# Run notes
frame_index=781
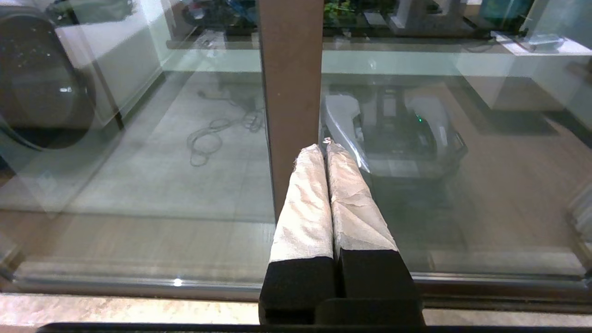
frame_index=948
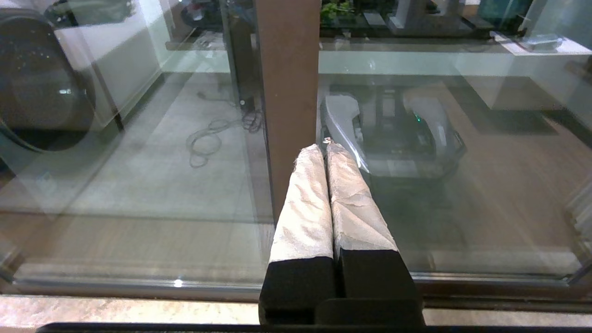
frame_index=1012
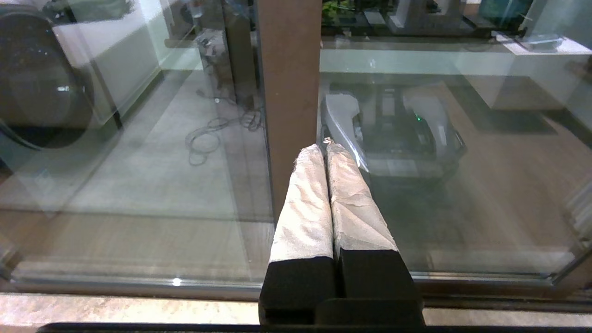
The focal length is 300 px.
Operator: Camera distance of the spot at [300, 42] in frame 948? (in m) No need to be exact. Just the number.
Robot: 0.28
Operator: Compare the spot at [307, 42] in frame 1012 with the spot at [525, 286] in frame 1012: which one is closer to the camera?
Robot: spot at [307, 42] in frame 1012
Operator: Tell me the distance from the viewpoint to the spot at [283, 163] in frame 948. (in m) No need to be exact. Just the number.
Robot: 0.39
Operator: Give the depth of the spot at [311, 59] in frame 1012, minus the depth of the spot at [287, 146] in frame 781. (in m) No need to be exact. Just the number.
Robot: -0.08
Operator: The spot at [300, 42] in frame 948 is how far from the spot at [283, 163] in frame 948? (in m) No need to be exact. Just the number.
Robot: 0.16
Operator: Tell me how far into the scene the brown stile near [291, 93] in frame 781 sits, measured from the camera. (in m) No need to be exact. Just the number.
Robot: 0.31
